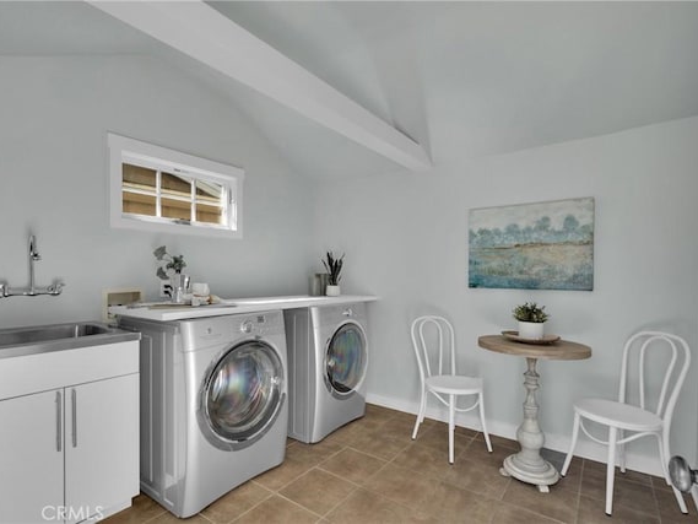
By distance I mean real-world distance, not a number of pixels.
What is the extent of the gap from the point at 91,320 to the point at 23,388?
0.80 m

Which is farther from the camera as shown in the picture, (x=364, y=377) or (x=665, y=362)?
(x=364, y=377)

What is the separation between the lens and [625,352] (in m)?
2.35

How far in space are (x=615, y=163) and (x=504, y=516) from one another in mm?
2246

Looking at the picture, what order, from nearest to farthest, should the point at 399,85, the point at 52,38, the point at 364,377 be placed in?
the point at 52,38, the point at 399,85, the point at 364,377

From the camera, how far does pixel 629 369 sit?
243 centimetres

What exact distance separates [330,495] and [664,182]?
275 cm

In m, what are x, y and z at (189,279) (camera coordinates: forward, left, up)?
(2.66, 1.14, -0.12)

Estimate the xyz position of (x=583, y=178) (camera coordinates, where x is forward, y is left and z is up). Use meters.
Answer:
(2.59, -1.61, 0.57)

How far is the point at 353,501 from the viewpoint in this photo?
207 cm

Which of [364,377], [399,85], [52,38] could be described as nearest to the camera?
[52,38]

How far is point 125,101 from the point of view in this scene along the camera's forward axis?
8.12 feet

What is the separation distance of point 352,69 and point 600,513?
293 centimetres

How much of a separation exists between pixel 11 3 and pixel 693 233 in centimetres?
370

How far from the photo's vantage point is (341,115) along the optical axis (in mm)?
2263

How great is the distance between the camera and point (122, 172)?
8.18 feet

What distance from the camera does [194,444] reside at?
1.91 meters

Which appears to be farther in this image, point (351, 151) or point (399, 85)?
point (351, 151)

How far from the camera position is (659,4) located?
1.79 meters

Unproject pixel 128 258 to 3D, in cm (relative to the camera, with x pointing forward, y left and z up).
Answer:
(248, 147, 2)

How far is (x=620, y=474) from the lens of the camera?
2.36 meters

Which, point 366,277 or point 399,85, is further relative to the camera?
point 366,277

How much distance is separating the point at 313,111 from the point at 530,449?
245 cm
